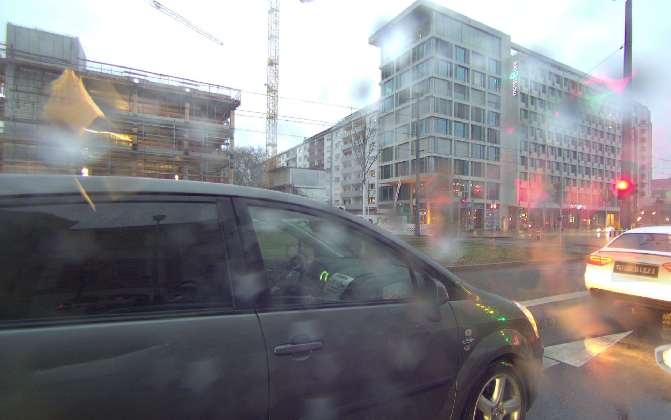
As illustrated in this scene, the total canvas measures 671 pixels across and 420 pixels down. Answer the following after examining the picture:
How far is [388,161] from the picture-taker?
64.5 meters

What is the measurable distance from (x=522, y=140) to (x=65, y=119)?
6973 centimetres

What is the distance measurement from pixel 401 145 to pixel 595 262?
5756cm

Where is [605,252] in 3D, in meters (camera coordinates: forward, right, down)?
(5.53, 4.29, 0.62)

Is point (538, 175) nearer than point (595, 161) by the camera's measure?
Yes

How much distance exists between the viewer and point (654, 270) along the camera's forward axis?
4.96 meters

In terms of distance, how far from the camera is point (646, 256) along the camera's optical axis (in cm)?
506

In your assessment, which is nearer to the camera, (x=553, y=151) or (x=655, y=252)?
(x=655, y=252)

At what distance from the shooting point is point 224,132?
46165mm

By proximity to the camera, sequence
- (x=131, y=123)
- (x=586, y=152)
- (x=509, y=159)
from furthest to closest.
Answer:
(x=586, y=152) > (x=509, y=159) > (x=131, y=123)

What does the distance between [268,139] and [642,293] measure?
6591cm

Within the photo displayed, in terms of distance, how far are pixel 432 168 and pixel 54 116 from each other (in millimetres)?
48896

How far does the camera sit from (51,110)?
33918 mm

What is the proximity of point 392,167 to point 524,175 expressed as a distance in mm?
25144

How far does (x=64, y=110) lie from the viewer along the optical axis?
36.0 meters

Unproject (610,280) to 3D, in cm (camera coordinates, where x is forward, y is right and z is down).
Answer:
(536, 424, 102)

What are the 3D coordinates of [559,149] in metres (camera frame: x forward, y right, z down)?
(70.45, 45.35, -12.34)

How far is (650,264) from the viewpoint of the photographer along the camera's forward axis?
5.03m

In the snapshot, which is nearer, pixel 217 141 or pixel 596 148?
pixel 217 141

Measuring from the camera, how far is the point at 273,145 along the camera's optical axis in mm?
66965

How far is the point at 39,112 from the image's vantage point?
3489 cm

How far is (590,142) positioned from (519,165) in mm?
27720

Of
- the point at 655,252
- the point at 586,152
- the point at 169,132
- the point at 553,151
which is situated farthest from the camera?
the point at 586,152
